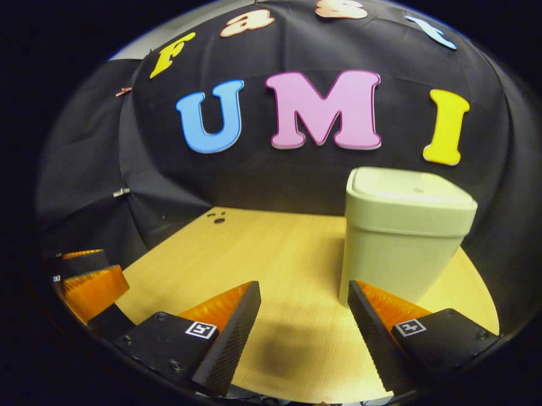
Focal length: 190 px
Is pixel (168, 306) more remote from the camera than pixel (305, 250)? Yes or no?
no
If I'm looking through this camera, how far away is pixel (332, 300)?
31.6 cm
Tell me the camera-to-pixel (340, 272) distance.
39.9 cm
